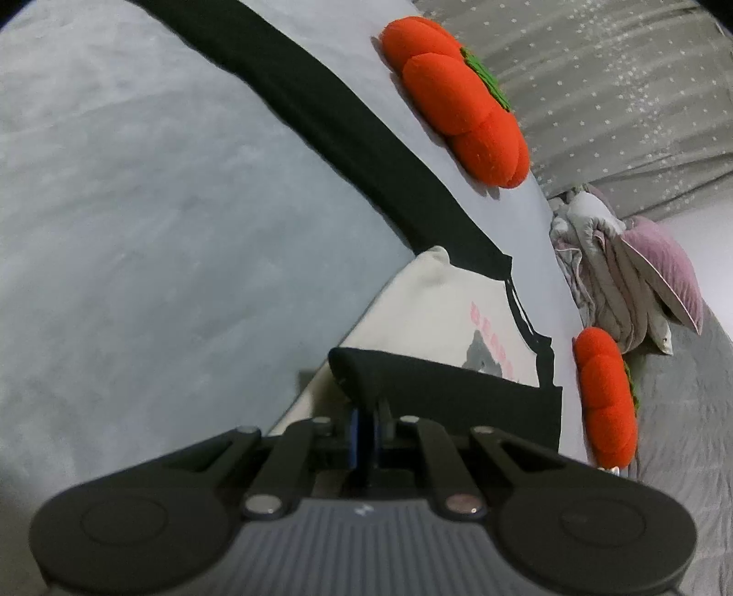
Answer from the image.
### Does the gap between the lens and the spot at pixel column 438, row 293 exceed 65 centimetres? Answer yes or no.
No

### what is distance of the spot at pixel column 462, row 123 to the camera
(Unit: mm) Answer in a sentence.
The camera sees the spot at pixel column 462, row 123 at a depth of 419 millimetres.

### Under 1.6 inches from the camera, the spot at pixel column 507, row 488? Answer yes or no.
No

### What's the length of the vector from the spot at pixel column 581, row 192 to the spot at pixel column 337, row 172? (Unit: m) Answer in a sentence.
The direct distance between the spot at pixel column 581, row 192 and the spot at pixel column 337, row 172 works out to 1.440 metres.

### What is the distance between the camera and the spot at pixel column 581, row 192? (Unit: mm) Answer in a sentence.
The distance from the camera to the spot at pixel column 581, row 192 is 1201 millimetres.

